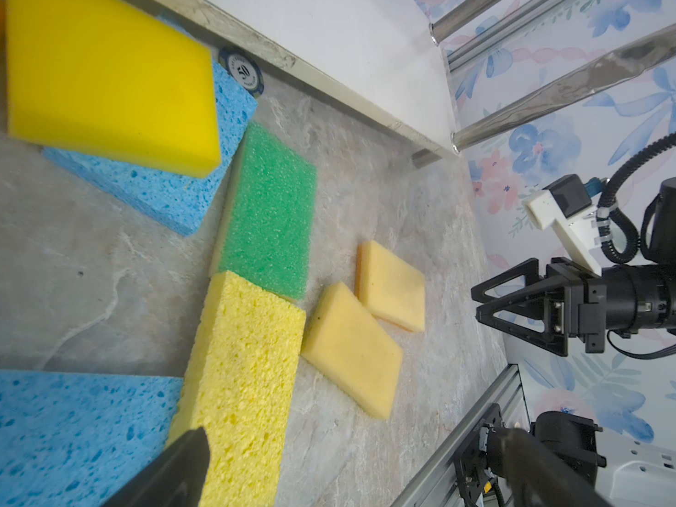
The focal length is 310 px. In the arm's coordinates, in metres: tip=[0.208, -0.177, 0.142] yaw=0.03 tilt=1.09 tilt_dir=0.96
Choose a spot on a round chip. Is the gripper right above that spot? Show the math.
Round chip: pixel (242, 72)
Where the gripper would land: (197, 421)
Error right in the image ≈ 0.007 m
Error up in the image ≈ 0.244 m
Image right, in the arm's axes = (cos(yaw), sin(yaw)) = (cos(0.03), sin(0.03)) = (1.000, 0.030)
Image up, in the arm's axes = (-sin(yaw), cos(yaw)) = (-0.030, 1.000)
Move = error right * image right + error up * image up = 0.007 * (1.000, 0.030) + 0.244 * (-0.030, 1.000) = (0.000, 0.244) m
New position = tip + move = (0.208, -0.177) + (0.000, 0.244) = (0.208, 0.067) m
Distance to move = sqrt(0.000^2 + 0.244^2) = 0.244 m
Lined up (within 0.02 m)? 0.244 >= 0.02, so no
